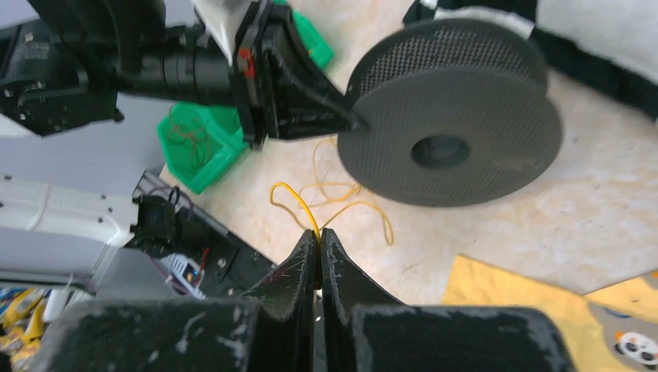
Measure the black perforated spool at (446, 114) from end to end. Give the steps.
True size ≈ 16.9 cm
Opposite edges: (339, 143), (545, 88)
Size in the image = √((545 − 339)² + (143 − 88)²) = 213 px
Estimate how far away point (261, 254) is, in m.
0.547
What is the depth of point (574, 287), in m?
0.328
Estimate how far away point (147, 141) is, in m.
0.792
